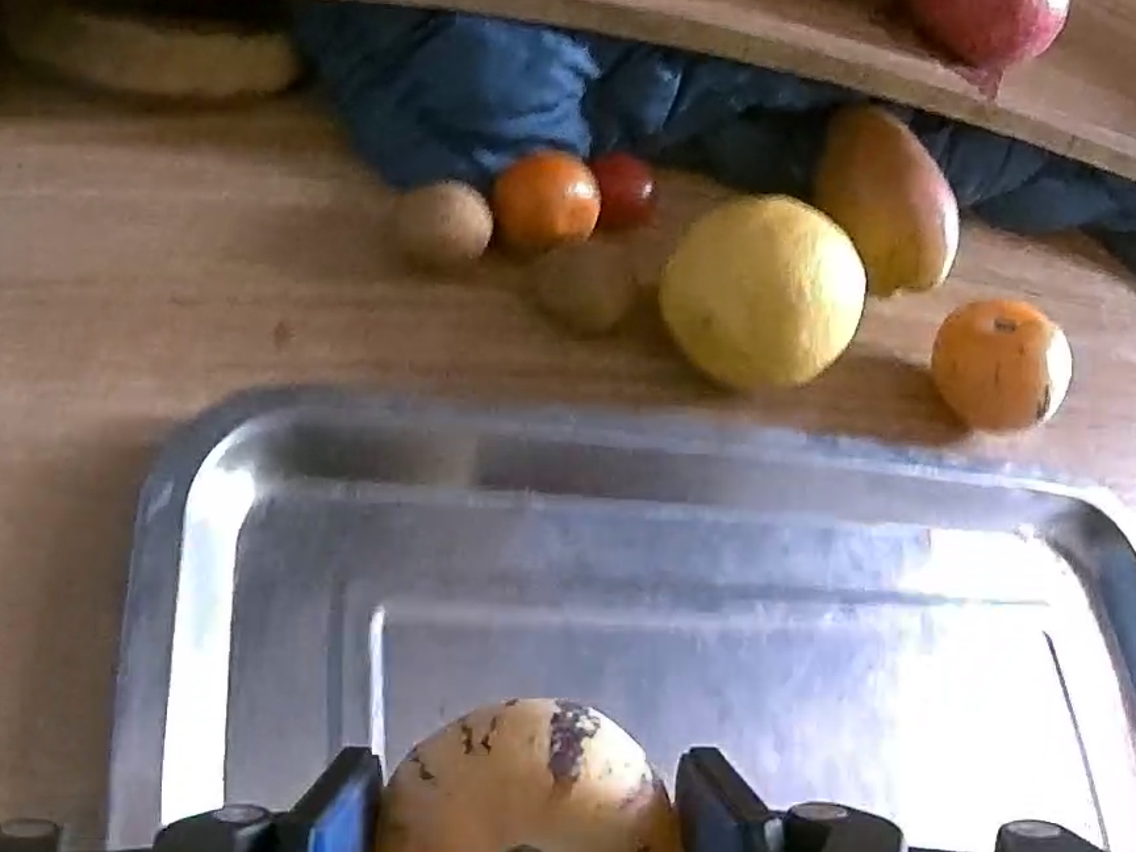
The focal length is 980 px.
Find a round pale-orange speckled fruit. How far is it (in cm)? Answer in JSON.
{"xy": [530, 831], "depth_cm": 12.3}
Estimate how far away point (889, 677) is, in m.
0.25
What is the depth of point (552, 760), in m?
0.13
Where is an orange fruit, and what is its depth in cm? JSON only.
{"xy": [544, 203], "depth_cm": 27.6}
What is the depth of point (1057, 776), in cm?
24.5
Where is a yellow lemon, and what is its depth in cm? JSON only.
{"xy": [764, 291], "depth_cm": 25.1}
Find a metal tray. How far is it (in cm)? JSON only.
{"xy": [910, 635], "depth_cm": 25.7}
